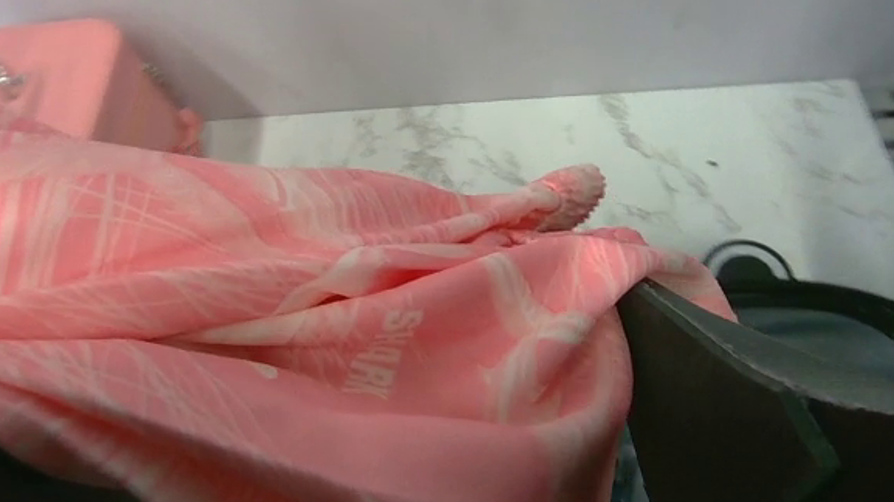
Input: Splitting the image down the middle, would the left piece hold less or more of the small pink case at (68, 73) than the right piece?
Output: more
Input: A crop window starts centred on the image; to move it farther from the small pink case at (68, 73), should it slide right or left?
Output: right
